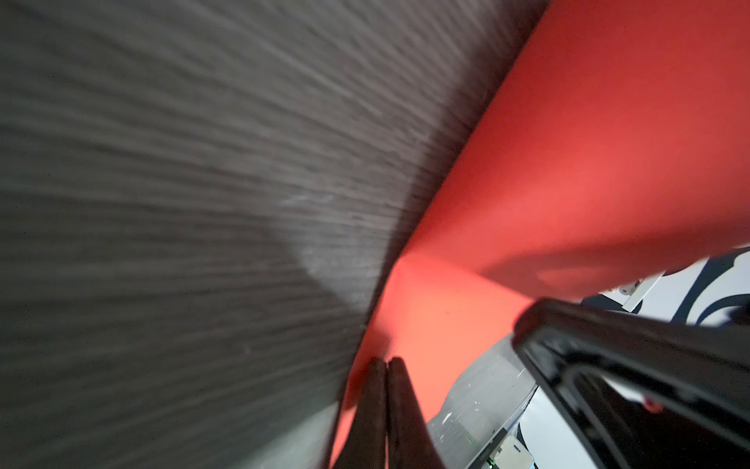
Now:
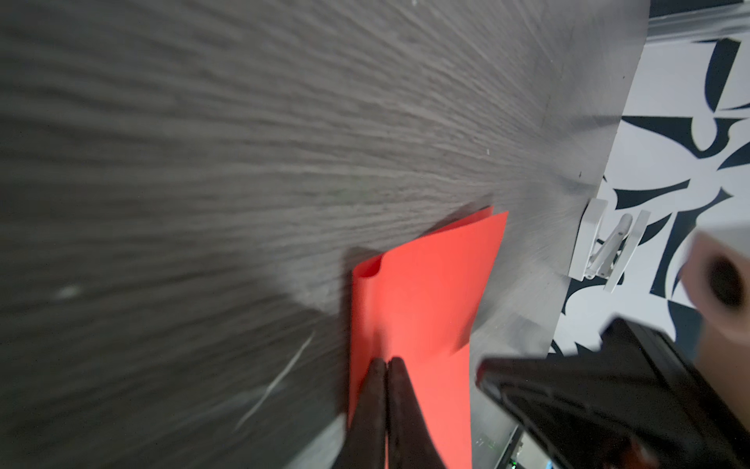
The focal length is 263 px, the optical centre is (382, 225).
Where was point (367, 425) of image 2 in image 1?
on the gripper
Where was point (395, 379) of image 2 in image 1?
on the gripper
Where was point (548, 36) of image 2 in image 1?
out of view
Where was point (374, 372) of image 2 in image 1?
on the gripper
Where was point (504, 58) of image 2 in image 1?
out of view
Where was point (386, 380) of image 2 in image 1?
on the gripper
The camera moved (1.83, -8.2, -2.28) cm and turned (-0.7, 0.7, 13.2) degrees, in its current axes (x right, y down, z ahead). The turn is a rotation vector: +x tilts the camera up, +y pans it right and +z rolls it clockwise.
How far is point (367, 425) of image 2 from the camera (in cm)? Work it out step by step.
Same point in image 1: it moves with the camera, so can't triangulate
Estimated depth ≈ 6.4 cm
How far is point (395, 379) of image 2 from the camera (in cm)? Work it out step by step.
Same point in image 1: it moves with the camera, so can't triangulate
Estimated depth ≈ 7.9 cm
